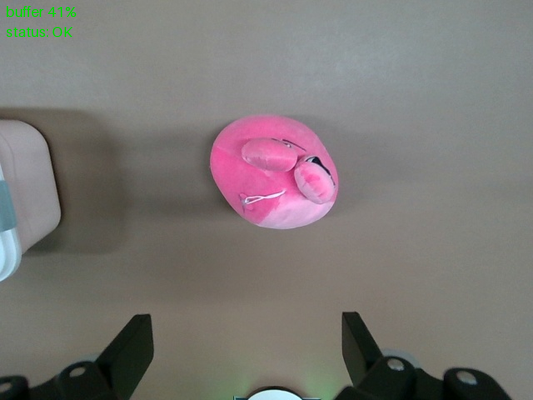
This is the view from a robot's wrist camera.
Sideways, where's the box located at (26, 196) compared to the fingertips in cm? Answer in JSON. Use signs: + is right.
{"right_cm": -31}
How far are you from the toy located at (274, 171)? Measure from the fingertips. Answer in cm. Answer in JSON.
{"result_cm": 21}
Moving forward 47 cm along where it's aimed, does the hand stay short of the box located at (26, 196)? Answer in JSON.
{"result": false}
